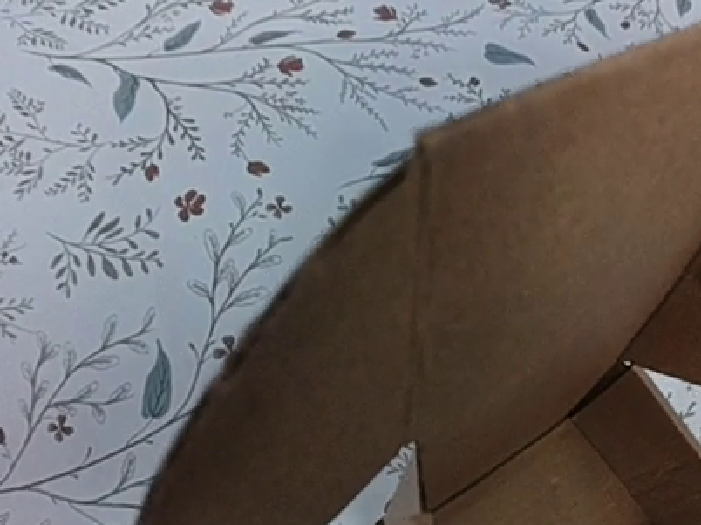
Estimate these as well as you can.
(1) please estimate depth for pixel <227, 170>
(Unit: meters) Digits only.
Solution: 0.301
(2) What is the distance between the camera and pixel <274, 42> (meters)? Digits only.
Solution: 0.342
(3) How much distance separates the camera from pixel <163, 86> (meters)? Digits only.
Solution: 0.326
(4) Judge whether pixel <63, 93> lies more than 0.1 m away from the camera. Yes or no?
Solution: yes
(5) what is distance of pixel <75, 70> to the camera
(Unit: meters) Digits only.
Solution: 0.332
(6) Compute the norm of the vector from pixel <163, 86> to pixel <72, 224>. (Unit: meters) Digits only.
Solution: 0.097
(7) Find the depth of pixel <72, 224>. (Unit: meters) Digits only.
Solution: 0.286
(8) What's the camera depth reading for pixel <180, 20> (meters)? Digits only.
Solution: 0.351
